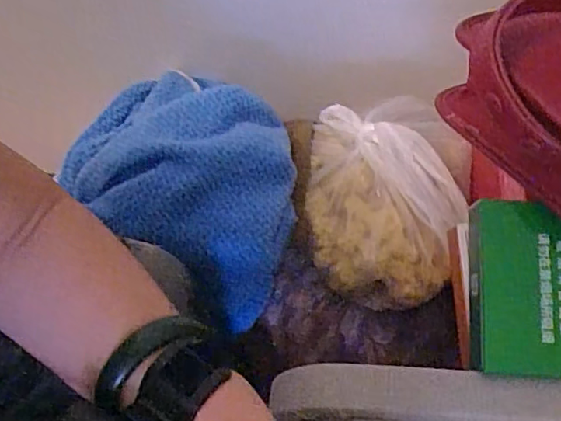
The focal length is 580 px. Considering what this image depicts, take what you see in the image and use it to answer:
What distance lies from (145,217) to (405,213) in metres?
0.243

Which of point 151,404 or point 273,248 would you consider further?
point 273,248

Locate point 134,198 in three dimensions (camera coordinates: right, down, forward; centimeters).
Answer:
(-13.6, -1.1, 53.3)

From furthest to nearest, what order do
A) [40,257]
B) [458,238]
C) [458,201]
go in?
[458,201] → [458,238] → [40,257]

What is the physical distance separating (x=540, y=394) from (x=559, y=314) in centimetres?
5.0

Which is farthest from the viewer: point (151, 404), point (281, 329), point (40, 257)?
point (281, 329)

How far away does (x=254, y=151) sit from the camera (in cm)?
54.9

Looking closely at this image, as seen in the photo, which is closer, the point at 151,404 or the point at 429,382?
the point at 151,404

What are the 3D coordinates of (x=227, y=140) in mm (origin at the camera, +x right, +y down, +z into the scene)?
(-51, -67, 553)

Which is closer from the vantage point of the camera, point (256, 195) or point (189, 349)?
point (189, 349)

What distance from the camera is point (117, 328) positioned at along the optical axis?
0.332m

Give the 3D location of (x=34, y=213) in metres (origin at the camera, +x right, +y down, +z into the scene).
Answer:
(-0.151, 0.002, 0.354)

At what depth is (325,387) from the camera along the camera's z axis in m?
0.368

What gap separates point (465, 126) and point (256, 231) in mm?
220

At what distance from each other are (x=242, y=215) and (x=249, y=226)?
1.3 cm

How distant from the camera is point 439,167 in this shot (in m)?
0.530

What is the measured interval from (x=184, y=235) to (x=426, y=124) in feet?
0.896

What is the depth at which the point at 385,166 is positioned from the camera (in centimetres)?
56.4

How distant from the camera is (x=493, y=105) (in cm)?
35.7

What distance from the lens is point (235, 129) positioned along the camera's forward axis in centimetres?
57.0

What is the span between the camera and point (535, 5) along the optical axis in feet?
1.176

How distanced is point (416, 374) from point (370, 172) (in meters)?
0.253

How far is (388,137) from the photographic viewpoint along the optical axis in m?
0.563
